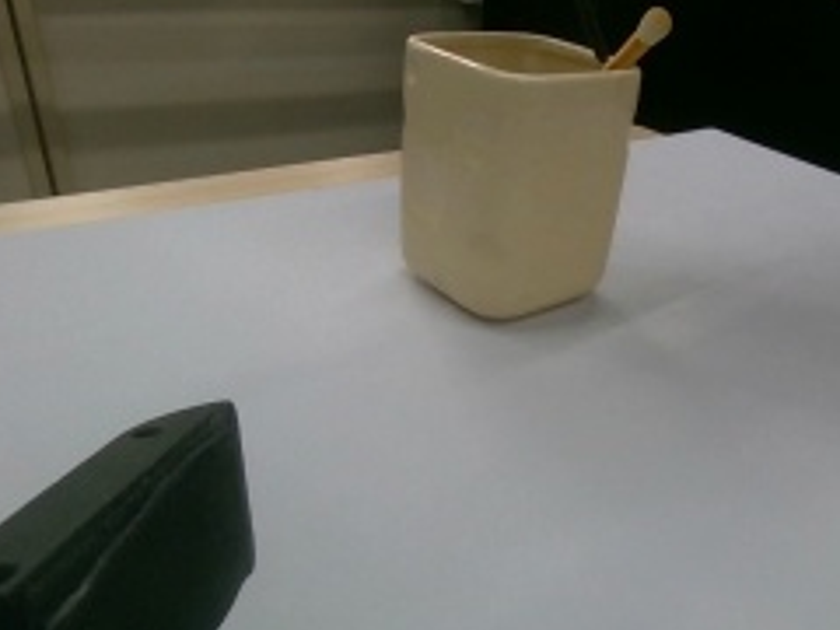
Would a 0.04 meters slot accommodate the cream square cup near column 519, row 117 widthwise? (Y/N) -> N
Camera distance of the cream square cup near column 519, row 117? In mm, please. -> 292 millimeters
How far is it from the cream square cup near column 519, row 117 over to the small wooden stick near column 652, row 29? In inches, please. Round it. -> 3 inches
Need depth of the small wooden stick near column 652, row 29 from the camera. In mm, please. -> 318 millimeters
